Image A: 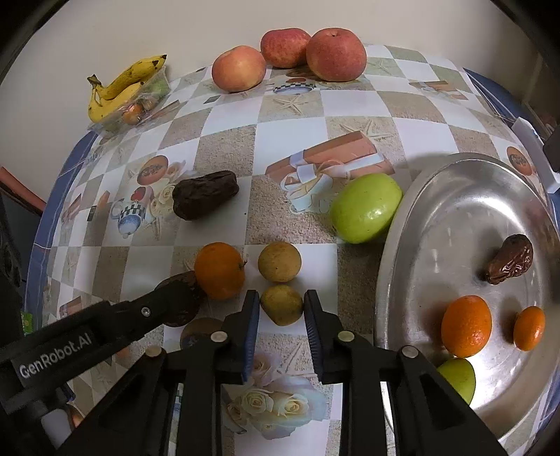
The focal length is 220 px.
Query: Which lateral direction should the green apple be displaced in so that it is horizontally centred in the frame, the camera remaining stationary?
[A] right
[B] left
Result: B
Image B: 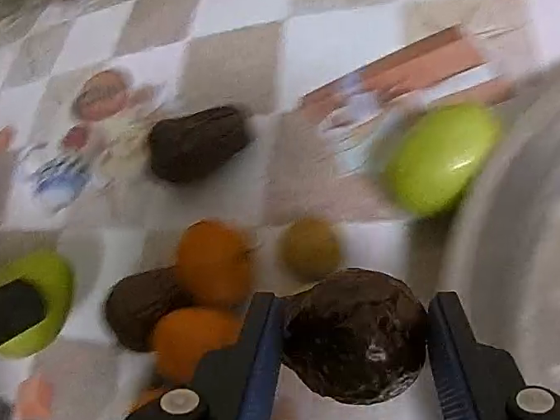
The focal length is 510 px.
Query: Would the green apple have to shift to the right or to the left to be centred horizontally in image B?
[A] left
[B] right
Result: A
